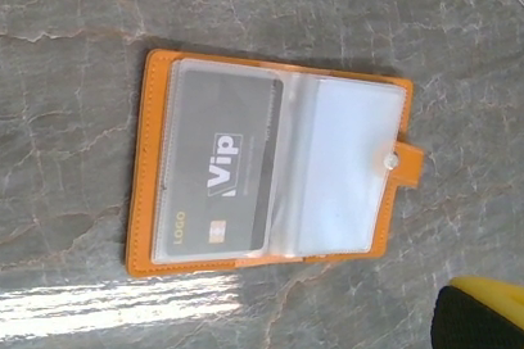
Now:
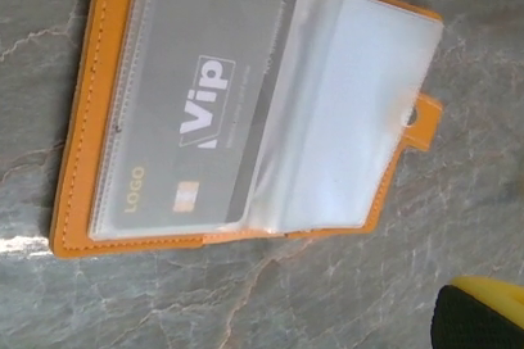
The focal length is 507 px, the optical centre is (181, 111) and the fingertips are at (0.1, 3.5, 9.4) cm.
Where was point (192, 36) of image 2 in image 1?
[208, 121]
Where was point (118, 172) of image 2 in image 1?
[167, 216]
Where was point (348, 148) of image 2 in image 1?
[343, 189]
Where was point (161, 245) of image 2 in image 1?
[204, 268]
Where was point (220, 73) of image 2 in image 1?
[231, 144]
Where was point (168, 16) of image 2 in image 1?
[190, 110]
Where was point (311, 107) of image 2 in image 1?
[307, 161]
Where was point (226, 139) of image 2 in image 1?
[242, 189]
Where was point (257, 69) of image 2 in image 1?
[260, 138]
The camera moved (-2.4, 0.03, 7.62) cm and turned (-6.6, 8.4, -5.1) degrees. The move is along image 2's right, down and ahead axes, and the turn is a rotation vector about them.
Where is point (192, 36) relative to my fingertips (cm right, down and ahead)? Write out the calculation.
Match in image 1: (208, 121)
Lens distortion: small
Without the rotation = (208, 121) rotated by (6.6, -8.4, 5.1) degrees = (135, 61)
Disparity in x = 135 - 192 = -57 px
Pixels from centre = 135 - 181 = -46 px
Depth = (focal length * move right - pixels from centre * move ahead) / disparity = (507 * (-2.4) - (-46) * 7.62) / (-57) = (-1216.8 - (-350.52)) / (-57) = -866.28 / (-57) = 15.2 cm
Right of the camera = (x - centre x) * depth / focal length = (192 - 181) * 15.2 / 507 = 0.3 cm
Down from the camera = (y - centre y) * depth / focal length = (36 - 111) * 15.2 / 507 = -2.2 cm
Offset = (right, down, depth) - fingertips = (0.3, -2.2, 15.2) - (0.1, 3.5, 9.4) = (0.2, -5.7, 5.8) cm
Between the fingers? no
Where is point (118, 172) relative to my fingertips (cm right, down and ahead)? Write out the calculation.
Match in image 1: (167, 216)
Lens distortion: small
Without the rotation = (167, 216) rotated by (6.6, -8.4, 5.1) degrees = (86, 152)
Disparity in x = 86 - 118 = -32 px
Pixels from centre = 86 - 181 = -95 px
Depth = (focal length * move right - pixels from centre * move ahead) / disparity = (507 * (-2.4) - (-95) * 7.62) / (-32) = (-1216.8 - (-723.9)) / (-32) = -492.9 / (-32) = 15.4 cm
Right of the camera = (x - centre x) * depth / focal length = (118 - 181) * 15.4 / 507 = -1.9 cm
Down from the camera = (y - centre y) * depth / focal length = (172 - 111) * 15.4 / 507 = 1.9 cm
Offset = (right, down, depth) - fingertips = (-1.9, 1.9, 15.4) - (0.1, 3.5, 9.4) = (-2.0, -1.6, 6.0) cm
Between the fingers? no
